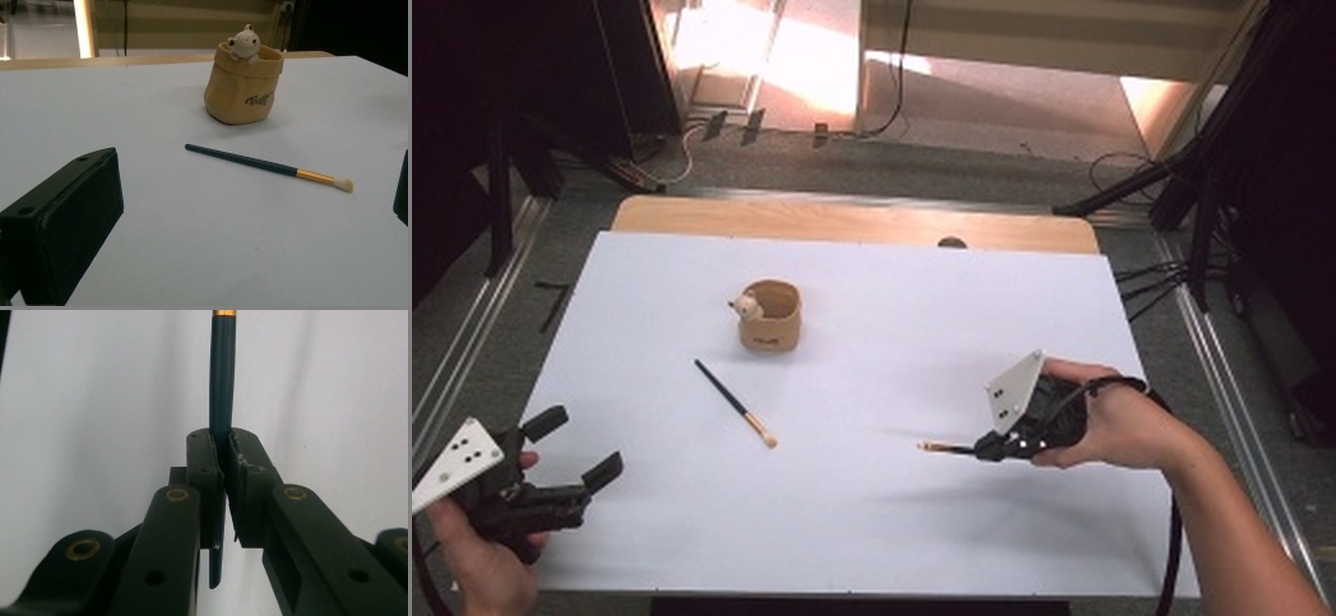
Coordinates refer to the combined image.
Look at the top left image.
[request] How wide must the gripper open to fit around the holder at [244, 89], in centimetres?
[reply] 7.3
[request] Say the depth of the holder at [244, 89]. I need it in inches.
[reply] 11.7
